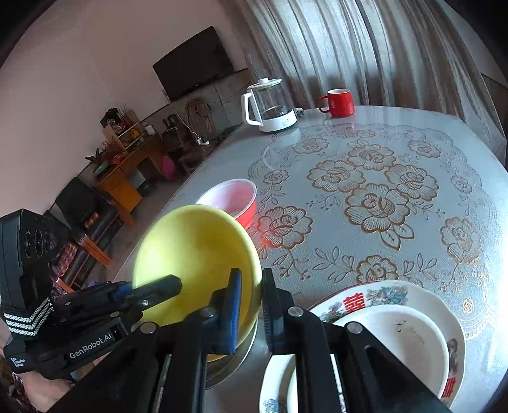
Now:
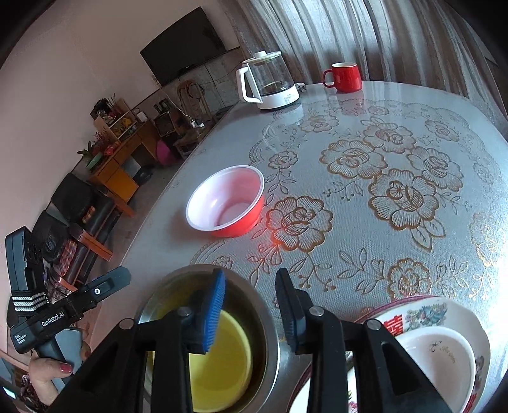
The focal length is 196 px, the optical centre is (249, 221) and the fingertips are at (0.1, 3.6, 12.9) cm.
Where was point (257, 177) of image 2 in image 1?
[251, 189]
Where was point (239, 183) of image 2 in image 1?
[235, 194]
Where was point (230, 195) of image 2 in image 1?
[226, 204]
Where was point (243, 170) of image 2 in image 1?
[240, 183]
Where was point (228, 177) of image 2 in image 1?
[226, 189]
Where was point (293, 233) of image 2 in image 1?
[278, 235]
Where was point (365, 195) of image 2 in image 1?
[342, 205]
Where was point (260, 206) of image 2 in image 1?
[252, 213]
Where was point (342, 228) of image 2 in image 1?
[319, 231]
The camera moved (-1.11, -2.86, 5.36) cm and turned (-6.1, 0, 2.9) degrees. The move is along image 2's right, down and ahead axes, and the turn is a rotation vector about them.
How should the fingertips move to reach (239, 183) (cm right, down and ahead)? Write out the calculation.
In image 1: (235, 194)
Lens distortion: small
With the camera's turn undone = (235, 194) rotated by (6.1, 0, -2.9) degrees = (233, 173)
Disparity in y = 173 − 183 = -10 px
Pixels from centre = 173 − 221 = -48 px
Depth = (focal length × move down − pixels from centre × move ahead) / disparity = (196 × (-2.86) − (-48) × 5.36) / (-10) = (-560.56 − (-257.28)) / (-10) = -303.28 / (-10) = 30.3 cm
Right of the camera ≈ -1.6 cm
Down from the camera ≈ -6.1 cm
From the fingertips = (right, down, depth) − fingertips = (-1.6, -6.1, 30.3) − (0.1, 3.6, 12.9) = (-1.7, -9.7, 17.4) cm
Between the fingers? no
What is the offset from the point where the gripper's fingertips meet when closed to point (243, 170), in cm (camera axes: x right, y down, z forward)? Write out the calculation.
In image 1: (240, 183)
Lens distortion: small
With the camera's turn undone = (240, 183) rotated by (6.1, 0, -2.9) degrees = (237, 161)
Disparity in y = 161 − 170 = -9 px, too small to triangulate
Depth by eye ≈ 28.1 cm
Right of the camera ≈ -1.0 cm
Down from the camera ≈ -7.5 cm
From the fingertips = (right, down, depth) − fingertips = (-1.0, -7.5, 28.1) − (0.1, 3.6, 12.9) = (-1.1, -11.1, 15.2) cm
Between the fingers? no
